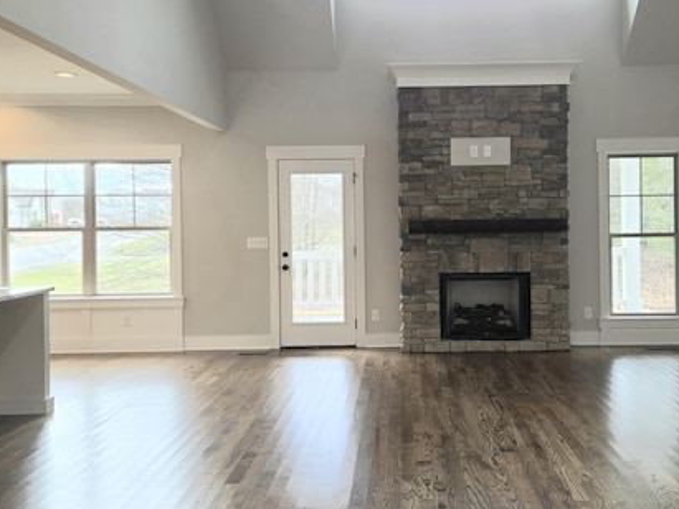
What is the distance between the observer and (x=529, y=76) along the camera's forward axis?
7.51 metres

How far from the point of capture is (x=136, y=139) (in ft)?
26.7

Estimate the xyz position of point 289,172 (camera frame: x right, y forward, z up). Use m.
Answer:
(-0.53, 8.03, 0.89)

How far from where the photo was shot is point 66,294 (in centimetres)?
825

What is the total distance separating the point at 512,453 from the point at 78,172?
239 inches

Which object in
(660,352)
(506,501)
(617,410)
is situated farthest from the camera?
(660,352)

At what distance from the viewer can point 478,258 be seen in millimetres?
7597

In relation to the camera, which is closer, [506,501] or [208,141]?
[506,501]

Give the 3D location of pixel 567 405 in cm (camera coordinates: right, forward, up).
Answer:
(166, 511, -110)

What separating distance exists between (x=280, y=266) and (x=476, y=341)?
2297 millimetres

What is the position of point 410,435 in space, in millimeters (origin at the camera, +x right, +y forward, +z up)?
(445, 4477, -1128)

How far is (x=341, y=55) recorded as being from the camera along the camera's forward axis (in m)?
7.93

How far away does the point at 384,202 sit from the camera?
26.0 feet

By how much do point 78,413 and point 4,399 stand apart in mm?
544

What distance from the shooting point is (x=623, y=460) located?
3.83 metres

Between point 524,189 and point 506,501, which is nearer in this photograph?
point 506,501

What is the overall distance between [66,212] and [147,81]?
3.25 m

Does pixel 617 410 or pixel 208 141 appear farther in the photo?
pixel 208 141

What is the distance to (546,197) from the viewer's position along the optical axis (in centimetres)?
753

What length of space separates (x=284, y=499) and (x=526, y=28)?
19.8 feet

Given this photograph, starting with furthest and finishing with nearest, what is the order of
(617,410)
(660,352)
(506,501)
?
(660,352)
(617,410)
(506,501)

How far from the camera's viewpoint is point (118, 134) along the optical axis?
8138 millimetres

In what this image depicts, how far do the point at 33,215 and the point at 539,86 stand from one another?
223 inches
